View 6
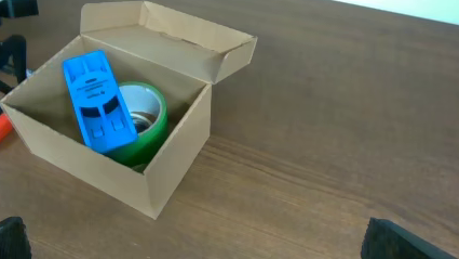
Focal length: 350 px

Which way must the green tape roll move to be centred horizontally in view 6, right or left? Right
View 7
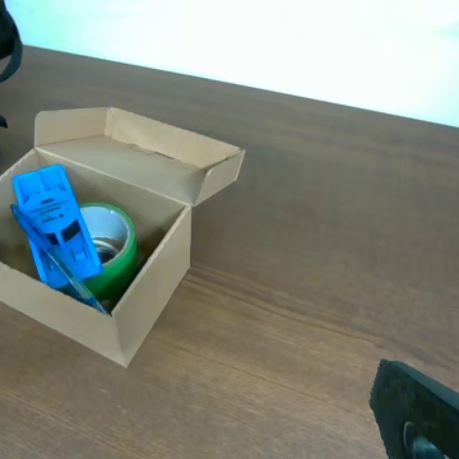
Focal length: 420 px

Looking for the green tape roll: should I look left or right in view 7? Left
